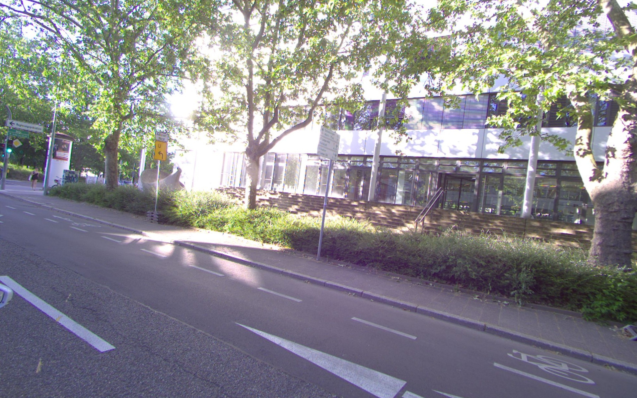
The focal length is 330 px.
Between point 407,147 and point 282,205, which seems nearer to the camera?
point 282,205

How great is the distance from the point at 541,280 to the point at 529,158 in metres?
13.7

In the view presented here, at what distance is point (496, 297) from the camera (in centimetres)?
704

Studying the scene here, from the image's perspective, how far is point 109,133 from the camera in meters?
18.0

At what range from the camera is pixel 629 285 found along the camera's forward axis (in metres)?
6.06

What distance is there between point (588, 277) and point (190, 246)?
9.45 m

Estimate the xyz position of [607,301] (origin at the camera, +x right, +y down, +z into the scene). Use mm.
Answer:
(5380, 1679, 6120)

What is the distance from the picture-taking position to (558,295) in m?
6.55

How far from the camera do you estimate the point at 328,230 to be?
10.1m

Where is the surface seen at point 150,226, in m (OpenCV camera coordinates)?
(-6.33, 0.66, 12.26)

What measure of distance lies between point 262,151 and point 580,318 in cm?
988

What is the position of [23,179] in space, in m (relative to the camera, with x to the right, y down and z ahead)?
(-34.06, -3.14, 37.55)

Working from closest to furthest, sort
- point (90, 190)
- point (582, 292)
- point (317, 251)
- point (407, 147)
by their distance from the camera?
point (582, 292), point (317, 251), point (90, 190), point (407, 147)

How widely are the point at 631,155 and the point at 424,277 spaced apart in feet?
15.6

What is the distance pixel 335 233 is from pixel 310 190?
1681cm

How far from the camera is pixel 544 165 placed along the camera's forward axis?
70.6 feet

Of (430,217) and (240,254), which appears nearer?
(240,254)

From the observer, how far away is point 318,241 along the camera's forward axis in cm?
974

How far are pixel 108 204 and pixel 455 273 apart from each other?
629 inches

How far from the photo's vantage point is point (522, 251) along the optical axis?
7.32 m

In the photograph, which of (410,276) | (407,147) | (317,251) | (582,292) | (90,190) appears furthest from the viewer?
(407,147)

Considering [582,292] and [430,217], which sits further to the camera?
[430,217]

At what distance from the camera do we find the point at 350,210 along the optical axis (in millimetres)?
17697
